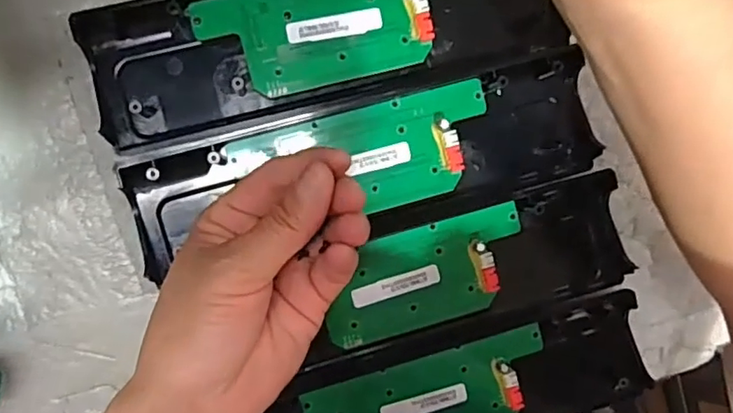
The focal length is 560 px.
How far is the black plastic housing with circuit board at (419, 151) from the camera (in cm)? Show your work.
Endpoints: (133, 219), (585, 111)
True size ~ 24.7 cm
Size in pixels = sqrt((585 - 133)**2 + (219 - 111)**2) = 465 px
Depth = focal length * true size / size in pixels = 560 * 24.7 / 465 = 29.7 cm
